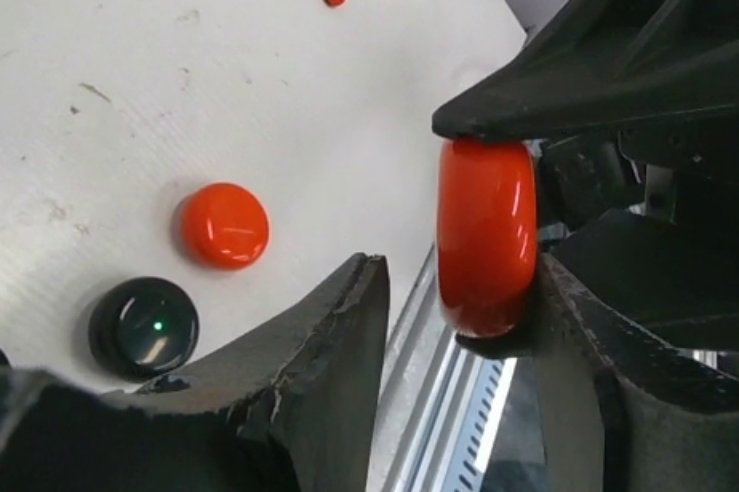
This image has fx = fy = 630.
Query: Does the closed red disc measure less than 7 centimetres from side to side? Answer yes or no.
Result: yes
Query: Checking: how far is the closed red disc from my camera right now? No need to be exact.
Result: about 33 centimetres
